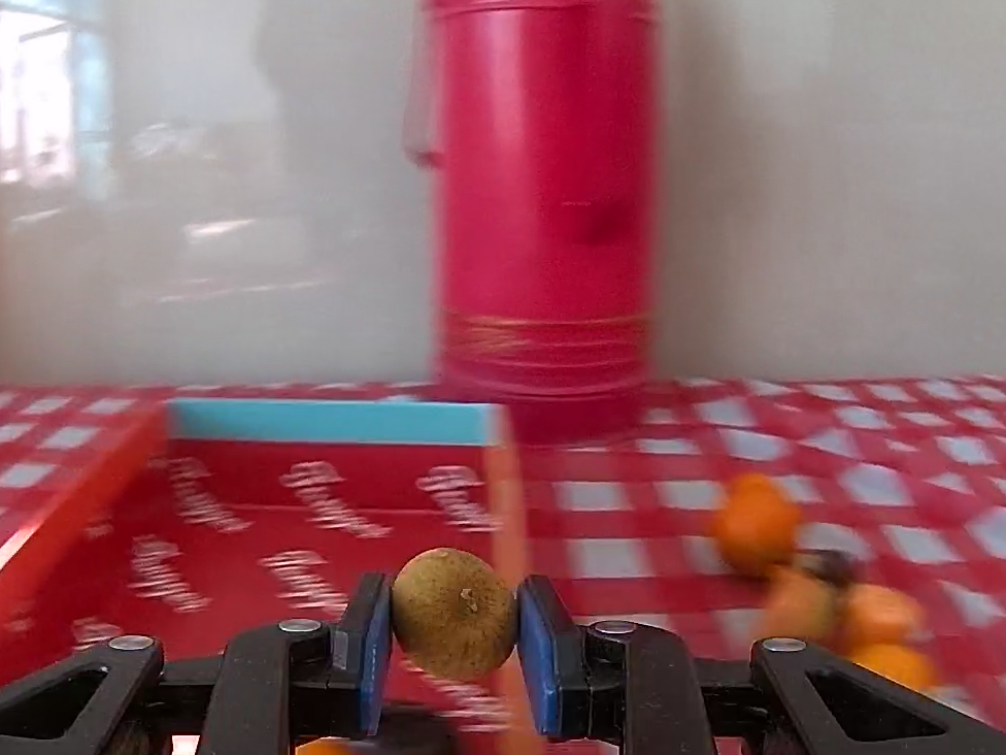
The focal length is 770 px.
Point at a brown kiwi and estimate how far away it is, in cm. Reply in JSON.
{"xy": [454, 605], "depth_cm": 12.8}
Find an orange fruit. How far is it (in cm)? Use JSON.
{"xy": [757, 522], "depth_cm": 31.1}
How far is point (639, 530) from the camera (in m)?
0.37
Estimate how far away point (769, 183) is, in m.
0.57
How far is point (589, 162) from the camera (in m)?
0.41
